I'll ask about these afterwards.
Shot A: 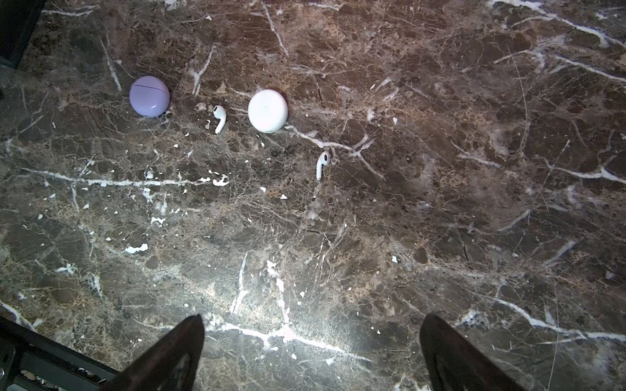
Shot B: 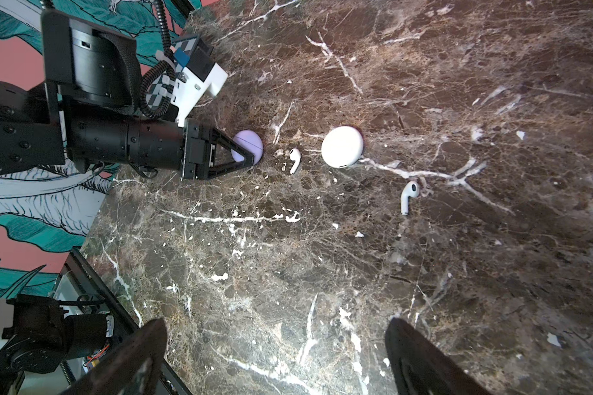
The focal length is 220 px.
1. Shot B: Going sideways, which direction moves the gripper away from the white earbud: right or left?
left
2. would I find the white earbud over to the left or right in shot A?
left
